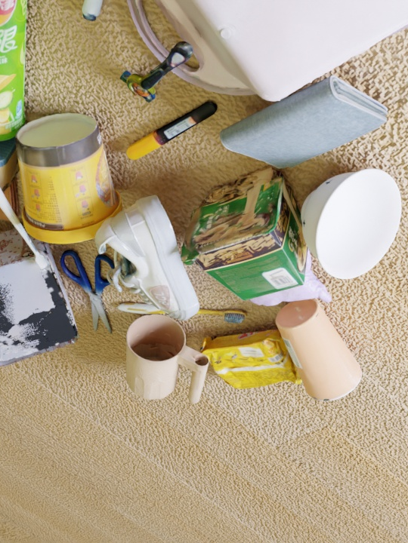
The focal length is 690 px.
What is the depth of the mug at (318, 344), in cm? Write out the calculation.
Opposite edges: (298, 301), (341, 397)
Actual size across the view ~ 13.7 cm
Size in pixels = sqrt((341 - 298)**2 + (397 - 301)**2) = 105 px
Distance = focal length * actual size / size in pixels = 690 * 13.7 / 105 = 90.0 cm
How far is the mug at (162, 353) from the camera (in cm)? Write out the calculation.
Opposite edges: (161, 314), (161, 399)
Actual size across the view ~ 12.2 cm
Size in pixels = 399 - 314 = 85 px
Distance = focal length * actual size / size in pixels = 690 * 12.2 / 85 = 99.0 cm
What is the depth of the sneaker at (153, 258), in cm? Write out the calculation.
Opposite edges: (126, 207), (183, 321)
Actual size across the view ~ 15.2 cm
Size in pixels = sqrt((183 - 126)**2 + (321 - 207)**2) = 127 px
Distance = focal length * actual size / size in pixels = 690 * 15.2 / 127 = 82.6 cm
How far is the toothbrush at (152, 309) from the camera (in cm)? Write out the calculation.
Opposite edges: (117, 308), (246, 316)
Actual size across the view ~ 18.0 cm
Size in pixels = sqrt((246 - 117)**2 + (316 - 308)**2) = 129 px
Distance = focal length * actual size / size in pixels = 690 * 18.0 / 129 = 96.3 cm
